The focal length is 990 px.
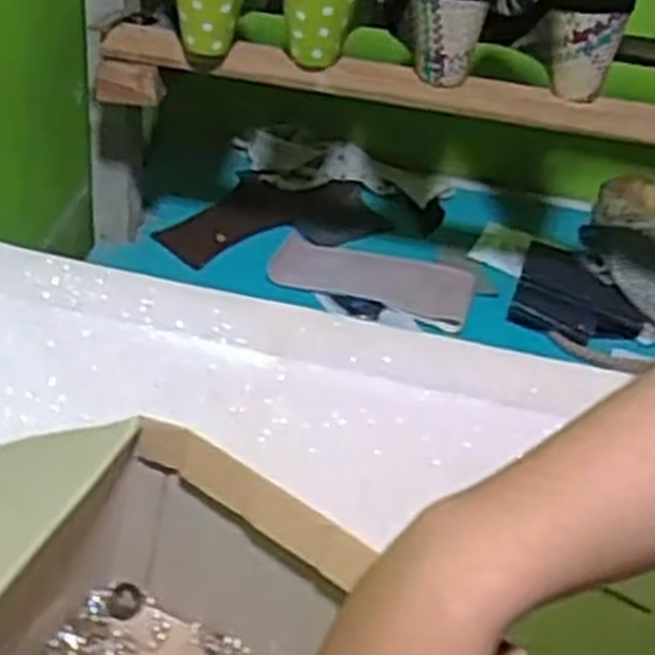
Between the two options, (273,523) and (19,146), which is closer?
(273,523)

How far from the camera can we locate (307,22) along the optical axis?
2.308ft

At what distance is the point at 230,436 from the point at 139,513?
0.436 ft

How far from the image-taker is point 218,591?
18.68 inches

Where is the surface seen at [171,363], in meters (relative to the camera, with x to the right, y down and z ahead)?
(-0.099, 0.022, 0.624)

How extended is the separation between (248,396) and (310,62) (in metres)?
0.267

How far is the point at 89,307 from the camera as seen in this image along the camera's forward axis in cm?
64.3

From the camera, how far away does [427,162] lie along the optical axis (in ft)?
3.728

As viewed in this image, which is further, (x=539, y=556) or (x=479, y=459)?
(x=479, y=459)

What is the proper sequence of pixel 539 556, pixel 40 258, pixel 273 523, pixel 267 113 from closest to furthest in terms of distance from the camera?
pixel 539 556 → pixel 273 523 → pixel 40 258 → pixel 267 113

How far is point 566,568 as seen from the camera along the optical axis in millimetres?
341

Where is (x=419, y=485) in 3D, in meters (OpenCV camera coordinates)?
(0.052, 0.090, 0.593)

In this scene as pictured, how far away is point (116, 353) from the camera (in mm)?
624

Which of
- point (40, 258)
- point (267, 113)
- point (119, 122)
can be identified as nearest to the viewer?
point (40, 258)

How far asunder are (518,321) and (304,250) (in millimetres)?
214

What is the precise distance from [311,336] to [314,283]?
0.272 meters

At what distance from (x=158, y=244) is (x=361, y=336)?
1.106 ft

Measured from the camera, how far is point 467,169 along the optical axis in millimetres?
1132

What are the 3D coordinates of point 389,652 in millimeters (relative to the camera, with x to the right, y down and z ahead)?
(20, 105, 339)

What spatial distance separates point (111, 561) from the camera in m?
0.488

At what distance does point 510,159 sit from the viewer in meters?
1.112

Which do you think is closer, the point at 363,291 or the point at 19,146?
the point at 19,146

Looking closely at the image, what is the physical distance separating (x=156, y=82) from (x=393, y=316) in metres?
0.298
